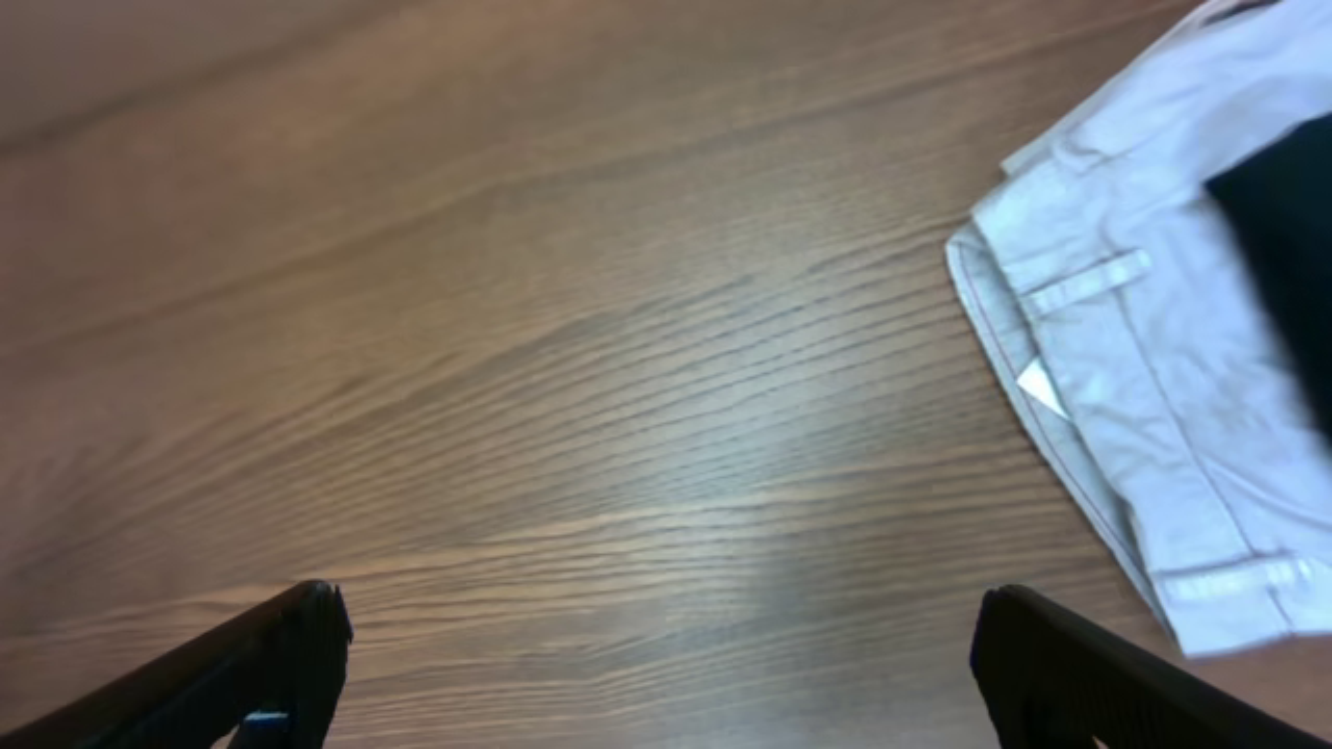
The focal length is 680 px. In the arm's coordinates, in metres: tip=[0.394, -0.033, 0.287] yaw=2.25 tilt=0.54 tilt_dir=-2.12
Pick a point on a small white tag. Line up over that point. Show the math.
Small white tag: at (1033, 381)
Spot straight below the gripper: (765, 473)
Gap right in the image ≈ 0.135 m
Gap up in the image ≈ 0.050 m
Image right, in the arm's axes = (cos(yaw), sin(yaw)) = (cos(2.25), sin(2.25)) = (-0.628, 0.778)
Image up, in the arm's axes = (-sin(yaw), cos(yaw)) = (-0.778, -0.628)
Move = gap right × image right + gap up × image up = 0.135 × (-0.628, 0.778) + 0.050 × (-0.778, -0.628) = (-0.124, 0.074) m
New position = tip + move = (0.394, -0.033) + (-0.124, 0.074) = (0.270, 0.041) m
Length of the move = √((-0.124)² + 0.074²) = 0.144 m
Lined up before the move (within 0.02 m)? 0.144 ≥ 0.02, so no
